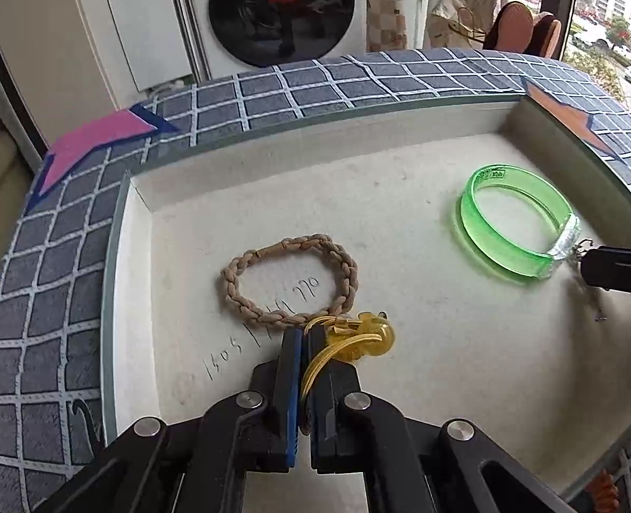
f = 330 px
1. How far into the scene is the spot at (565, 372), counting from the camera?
About 11.1 cm
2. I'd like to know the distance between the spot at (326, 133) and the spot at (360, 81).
About 13.3 cm
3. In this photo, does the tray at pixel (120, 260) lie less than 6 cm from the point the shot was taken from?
No
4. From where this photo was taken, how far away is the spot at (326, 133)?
About 18.2 cm
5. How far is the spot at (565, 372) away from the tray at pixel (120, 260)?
About 21.1 cm
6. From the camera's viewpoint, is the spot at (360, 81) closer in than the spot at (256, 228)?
No
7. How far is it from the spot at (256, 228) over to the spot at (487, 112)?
About 18.4 cm
